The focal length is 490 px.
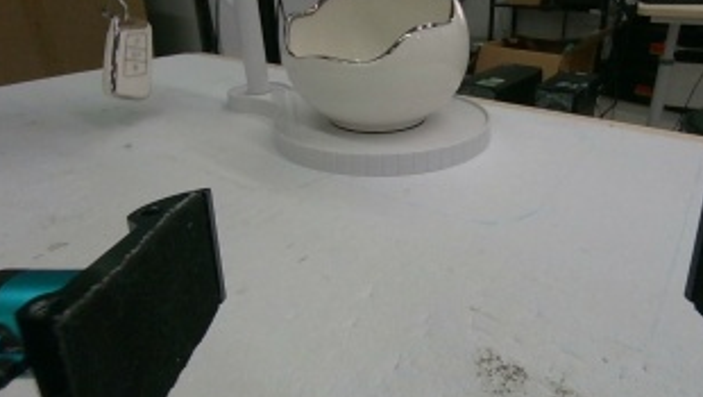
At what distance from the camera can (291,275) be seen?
8.99 inches

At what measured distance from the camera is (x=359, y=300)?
210 mm

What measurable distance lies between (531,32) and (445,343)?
324.3 centimetres

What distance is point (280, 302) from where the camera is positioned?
21.3 cm

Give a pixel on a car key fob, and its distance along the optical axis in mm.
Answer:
(128, 57), 387 mm

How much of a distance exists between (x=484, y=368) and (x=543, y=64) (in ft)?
8.17

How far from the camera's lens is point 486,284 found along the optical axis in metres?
0.21

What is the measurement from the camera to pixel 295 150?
1.121 ft

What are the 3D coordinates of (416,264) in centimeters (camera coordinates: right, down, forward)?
(3.1, 3.1, 23.0)

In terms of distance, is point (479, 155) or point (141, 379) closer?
point (141, 379)

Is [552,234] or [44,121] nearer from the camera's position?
[552,234]

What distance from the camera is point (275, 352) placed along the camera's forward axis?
0.19 metres

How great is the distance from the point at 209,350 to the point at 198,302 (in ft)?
0.37

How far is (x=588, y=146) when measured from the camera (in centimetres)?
34.5

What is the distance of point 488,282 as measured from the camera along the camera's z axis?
8.39 inches

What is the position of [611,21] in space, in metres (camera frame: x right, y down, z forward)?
(1.461, -0.996, 2.609)

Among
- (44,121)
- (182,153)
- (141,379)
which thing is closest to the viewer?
(141,379)

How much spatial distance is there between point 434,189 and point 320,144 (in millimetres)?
89
